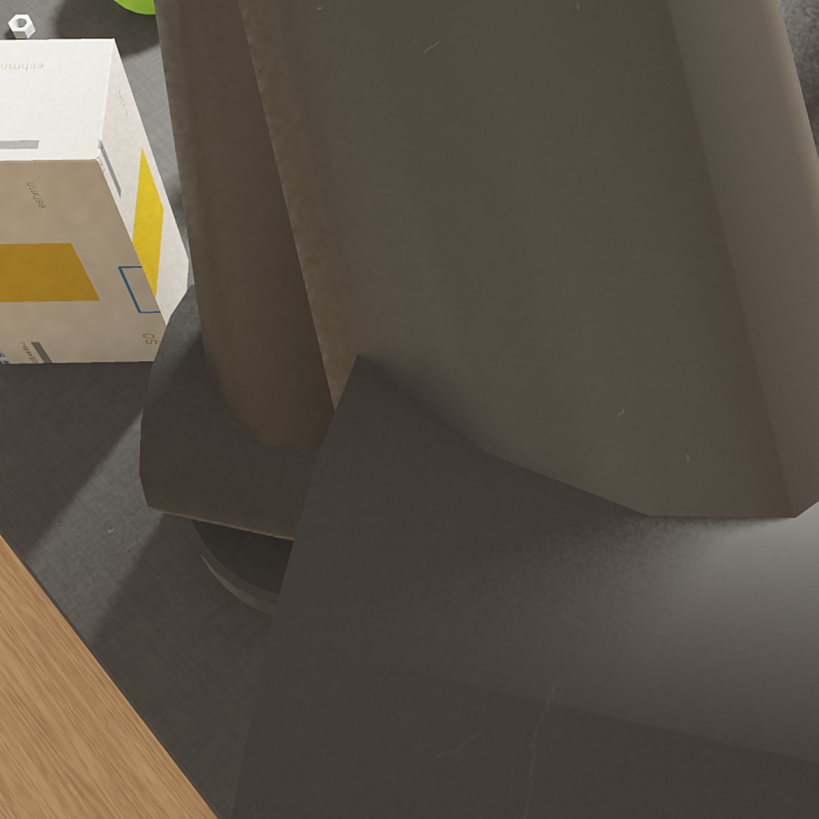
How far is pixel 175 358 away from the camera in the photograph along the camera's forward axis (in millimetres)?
420

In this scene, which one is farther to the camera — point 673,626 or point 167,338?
point 167,338

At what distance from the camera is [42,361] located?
1.884 feet

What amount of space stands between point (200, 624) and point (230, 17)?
327mm

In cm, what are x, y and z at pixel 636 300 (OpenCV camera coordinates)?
(2.8, -1.3, 12.9)

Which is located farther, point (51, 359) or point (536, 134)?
point (51, 359)

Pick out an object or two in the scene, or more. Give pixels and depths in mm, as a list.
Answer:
- nut (20, 23): 674 mm

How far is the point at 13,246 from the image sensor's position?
0.47 metres

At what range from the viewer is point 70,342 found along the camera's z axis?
0.56 m

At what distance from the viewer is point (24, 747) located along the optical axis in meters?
1.28

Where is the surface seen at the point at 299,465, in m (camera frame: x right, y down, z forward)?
(-0.043, 0.022, 0.415)

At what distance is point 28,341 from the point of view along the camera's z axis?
554 mm

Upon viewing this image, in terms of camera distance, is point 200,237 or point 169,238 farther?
point 169,238

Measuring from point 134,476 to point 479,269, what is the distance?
0.45m

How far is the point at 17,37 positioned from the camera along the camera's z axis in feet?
2.20

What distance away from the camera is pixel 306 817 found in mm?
120

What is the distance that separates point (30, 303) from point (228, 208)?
23.4 centimetres

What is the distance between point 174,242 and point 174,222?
11 mm
